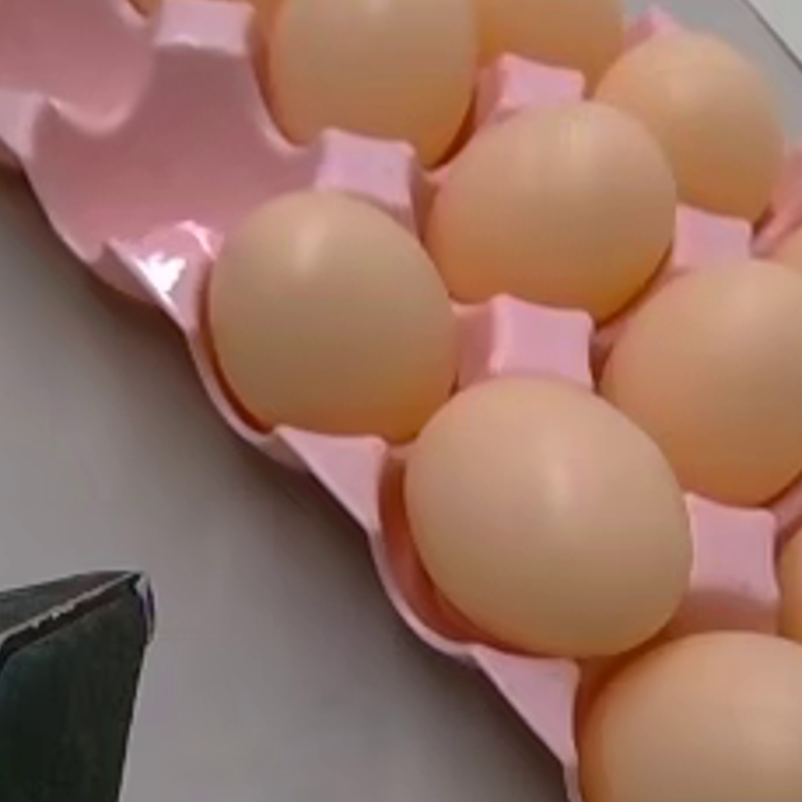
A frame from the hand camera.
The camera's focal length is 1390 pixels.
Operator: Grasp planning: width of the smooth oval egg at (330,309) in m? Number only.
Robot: 0.038
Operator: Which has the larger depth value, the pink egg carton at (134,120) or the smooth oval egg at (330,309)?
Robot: pink egg carton
